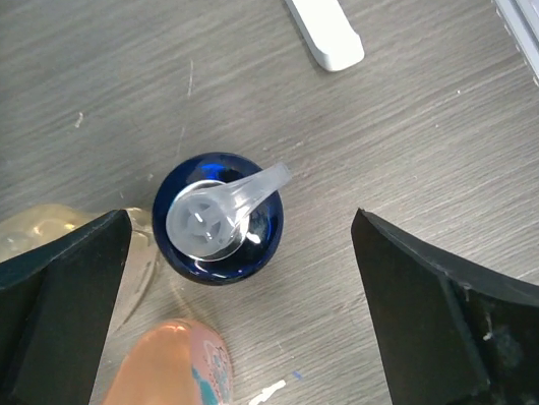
Is the upright blue pump bottle @ (216, 219) less than 5 cm from where the fingers end?
Yes.
